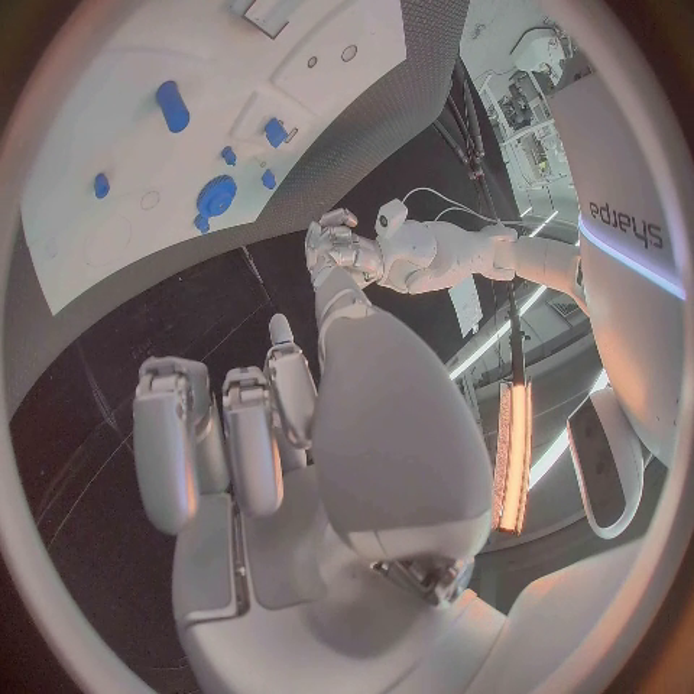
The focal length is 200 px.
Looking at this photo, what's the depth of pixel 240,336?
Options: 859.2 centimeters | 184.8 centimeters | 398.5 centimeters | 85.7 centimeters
85.7 centimeters
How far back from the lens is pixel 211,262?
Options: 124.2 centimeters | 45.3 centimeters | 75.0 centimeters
75.0 centimeters
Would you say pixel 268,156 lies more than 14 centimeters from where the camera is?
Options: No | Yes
Yes
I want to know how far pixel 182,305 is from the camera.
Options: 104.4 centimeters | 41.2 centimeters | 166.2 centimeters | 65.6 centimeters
65.6 centimeters
